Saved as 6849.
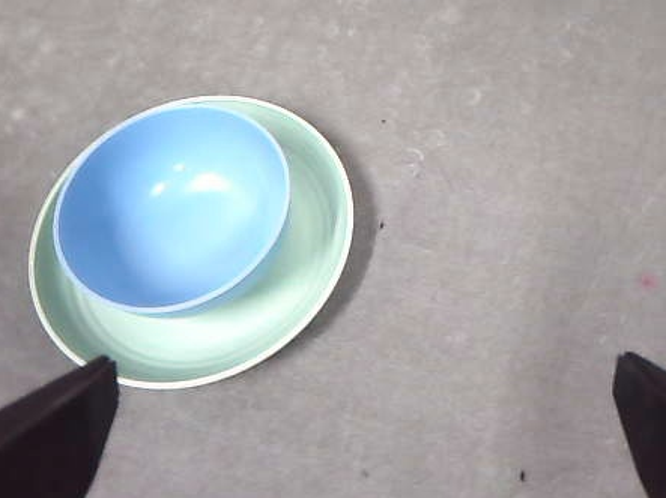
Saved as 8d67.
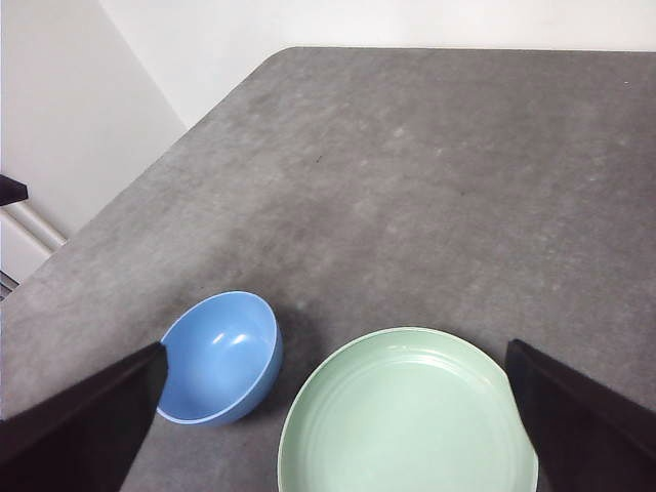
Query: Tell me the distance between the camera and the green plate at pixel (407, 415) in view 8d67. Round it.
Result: Maybe 0.39 metres.
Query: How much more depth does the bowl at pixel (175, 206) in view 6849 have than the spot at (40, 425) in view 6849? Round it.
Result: 0.35 metres more distance.
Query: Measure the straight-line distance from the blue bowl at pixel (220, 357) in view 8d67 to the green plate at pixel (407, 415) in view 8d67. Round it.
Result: Approximately 0.21 metres.
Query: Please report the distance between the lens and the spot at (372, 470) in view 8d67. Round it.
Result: 0.37 metres, roughly.
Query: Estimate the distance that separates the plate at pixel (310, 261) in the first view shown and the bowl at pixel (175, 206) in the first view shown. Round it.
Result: My estimate is 0.10 metres.
